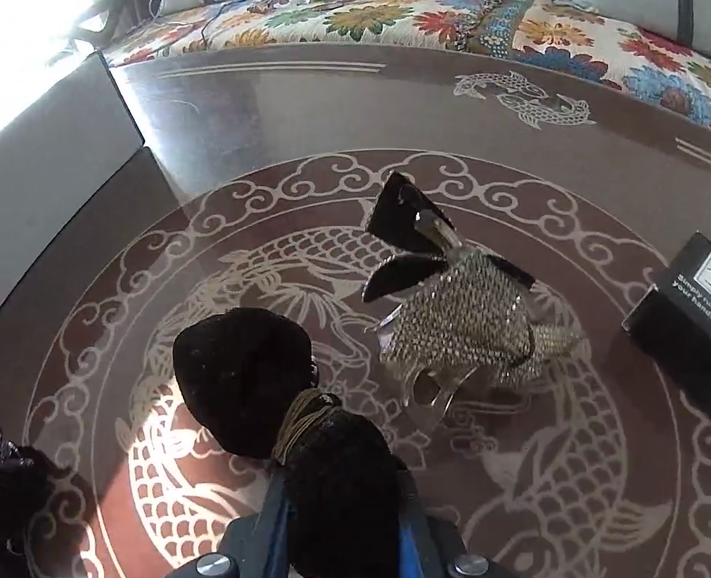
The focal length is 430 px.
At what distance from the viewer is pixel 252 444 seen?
0.429ft

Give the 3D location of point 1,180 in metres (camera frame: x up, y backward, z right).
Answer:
(0.088, -0.216, -0.235)

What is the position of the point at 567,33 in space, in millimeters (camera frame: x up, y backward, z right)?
(471, -603, 370)

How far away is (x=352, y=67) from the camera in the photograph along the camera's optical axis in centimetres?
36.1

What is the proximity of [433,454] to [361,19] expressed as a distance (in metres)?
0.786

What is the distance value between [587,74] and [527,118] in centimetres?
37.9

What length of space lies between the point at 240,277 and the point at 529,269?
137 millimetres

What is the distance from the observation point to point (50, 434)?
0.540 ft

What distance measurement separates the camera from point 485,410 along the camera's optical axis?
0.488ft

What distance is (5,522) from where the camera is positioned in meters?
0.117

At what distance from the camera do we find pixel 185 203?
257 mm

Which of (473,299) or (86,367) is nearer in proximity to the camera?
(473,299)

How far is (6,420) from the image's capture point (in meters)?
0.173

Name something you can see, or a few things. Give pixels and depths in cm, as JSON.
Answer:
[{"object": "tied bow", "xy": [291, 431], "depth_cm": 11.5}, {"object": "silver bow", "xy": [472, 318], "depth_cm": 11.5}, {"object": "glossy brown table", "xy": [648, 121], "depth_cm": 27.3}]

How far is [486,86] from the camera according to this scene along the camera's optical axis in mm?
311

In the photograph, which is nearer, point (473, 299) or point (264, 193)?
point (473, 299)

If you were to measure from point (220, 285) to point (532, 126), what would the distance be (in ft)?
0.744

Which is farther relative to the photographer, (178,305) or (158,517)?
(178,305)
